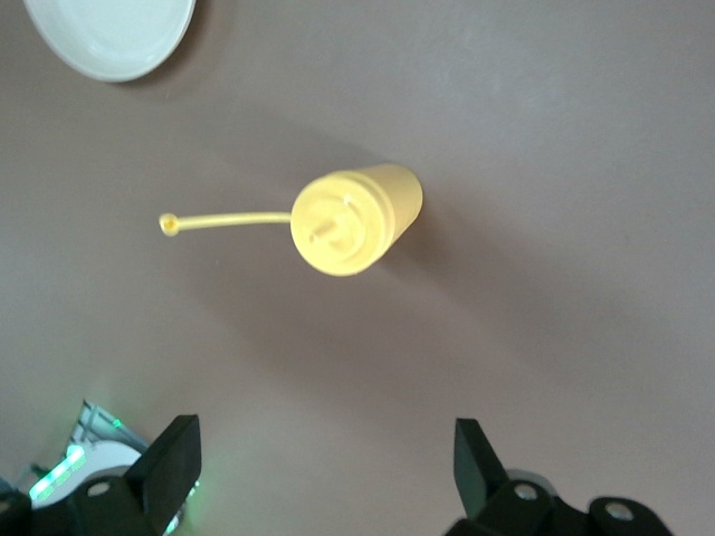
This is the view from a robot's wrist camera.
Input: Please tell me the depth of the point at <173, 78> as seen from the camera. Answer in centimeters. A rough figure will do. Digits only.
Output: 44
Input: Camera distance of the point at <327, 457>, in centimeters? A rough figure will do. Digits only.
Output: 52
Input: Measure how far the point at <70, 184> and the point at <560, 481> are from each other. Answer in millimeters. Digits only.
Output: 646
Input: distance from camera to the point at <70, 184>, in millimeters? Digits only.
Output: 510
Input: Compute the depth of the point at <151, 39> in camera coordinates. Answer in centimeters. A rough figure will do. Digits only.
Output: 42
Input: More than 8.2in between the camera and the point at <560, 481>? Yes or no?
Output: yes
